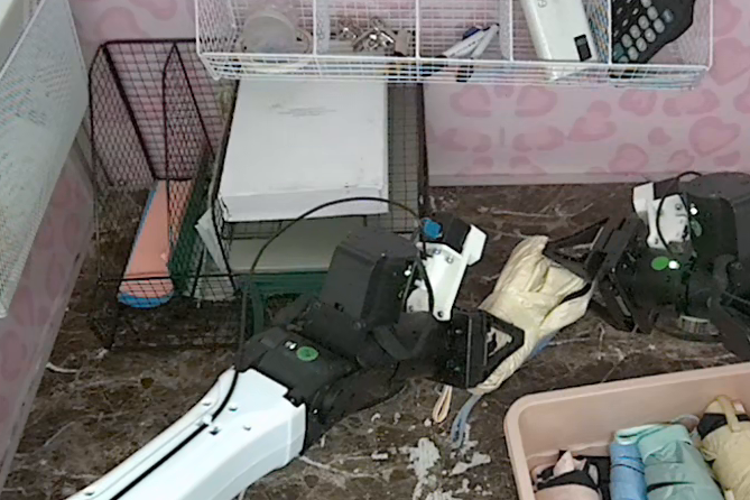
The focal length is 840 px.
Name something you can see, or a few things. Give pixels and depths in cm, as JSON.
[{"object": "pink plastic storage box", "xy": [660, 489], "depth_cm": 82.1}, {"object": "green document tray", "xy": [302, 251], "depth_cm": 62.6}, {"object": "black wire file rack", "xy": [185, 243], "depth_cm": 107.6}]
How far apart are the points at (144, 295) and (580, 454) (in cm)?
57.2
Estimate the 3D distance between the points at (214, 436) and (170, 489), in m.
0.046
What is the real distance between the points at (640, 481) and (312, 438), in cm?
40.5
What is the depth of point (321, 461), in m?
0.956
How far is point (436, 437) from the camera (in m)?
0.975
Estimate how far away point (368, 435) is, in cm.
97.7
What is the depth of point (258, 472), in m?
0.553
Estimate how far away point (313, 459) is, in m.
0.957
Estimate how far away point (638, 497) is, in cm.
84.2
